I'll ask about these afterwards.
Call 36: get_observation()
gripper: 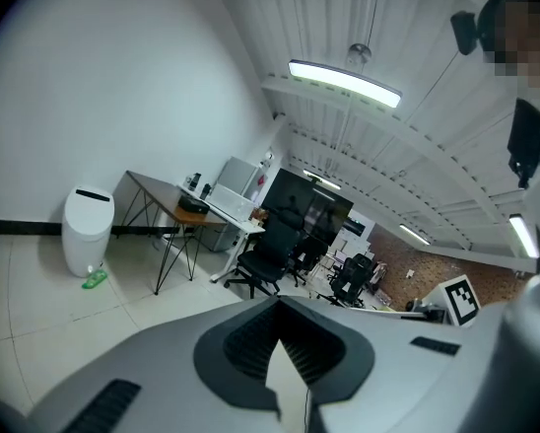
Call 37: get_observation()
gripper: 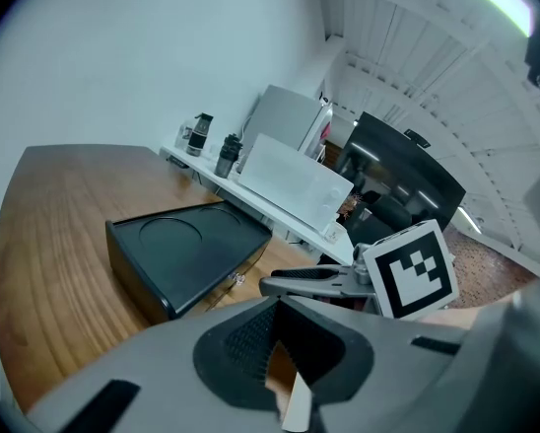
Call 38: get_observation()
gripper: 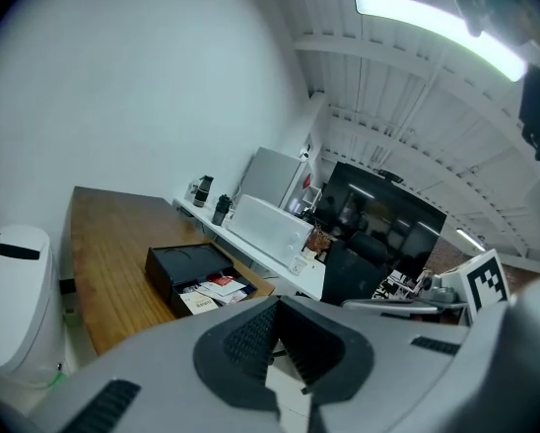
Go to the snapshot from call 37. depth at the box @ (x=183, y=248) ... 0.17 meters
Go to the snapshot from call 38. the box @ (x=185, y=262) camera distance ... 0.38 meters
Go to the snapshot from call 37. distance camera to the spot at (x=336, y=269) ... 0.17 meters
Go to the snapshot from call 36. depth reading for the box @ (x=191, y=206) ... 1.09 meters
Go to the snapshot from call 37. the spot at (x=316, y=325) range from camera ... 0.06 meters
